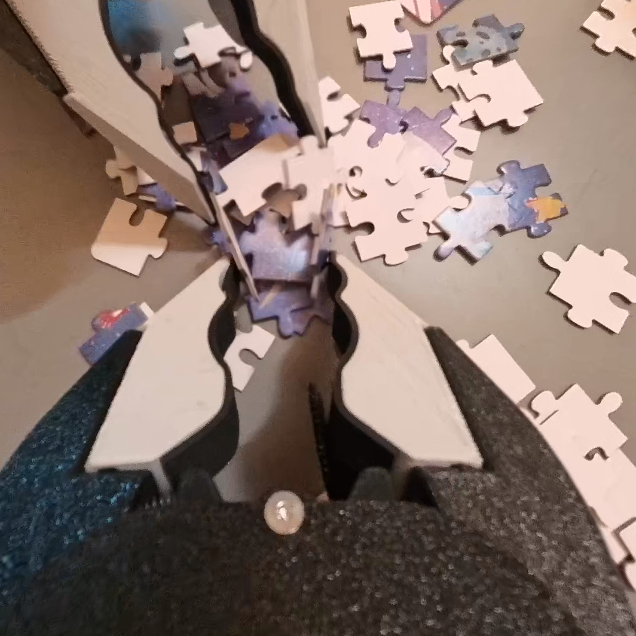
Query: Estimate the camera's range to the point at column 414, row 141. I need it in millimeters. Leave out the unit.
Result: 163
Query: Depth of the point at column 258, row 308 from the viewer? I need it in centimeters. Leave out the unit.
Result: 15.2
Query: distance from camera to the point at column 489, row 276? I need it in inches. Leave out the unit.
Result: 6.4
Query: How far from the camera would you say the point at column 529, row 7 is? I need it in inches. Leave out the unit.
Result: 7.2
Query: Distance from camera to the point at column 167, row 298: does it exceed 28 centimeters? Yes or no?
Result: no
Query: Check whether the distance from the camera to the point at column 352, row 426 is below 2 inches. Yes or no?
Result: no
